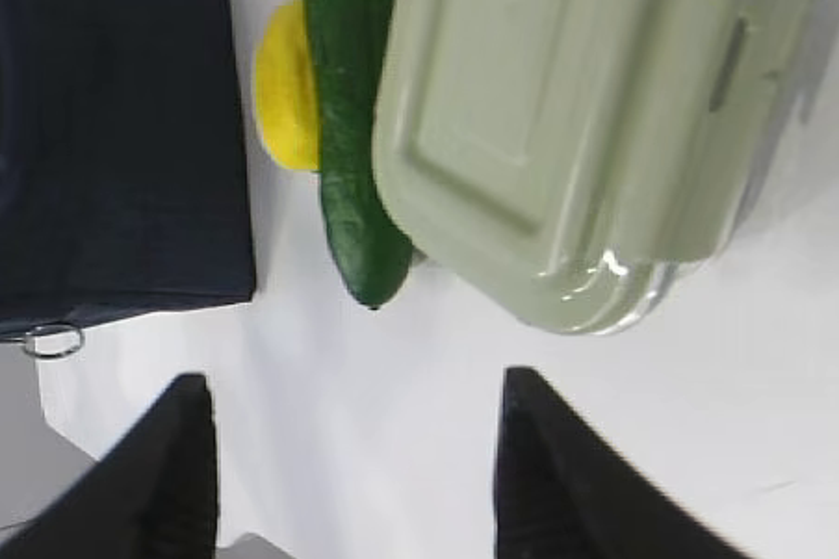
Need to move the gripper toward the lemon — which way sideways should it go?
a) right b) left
b
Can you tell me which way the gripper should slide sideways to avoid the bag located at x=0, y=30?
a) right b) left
a
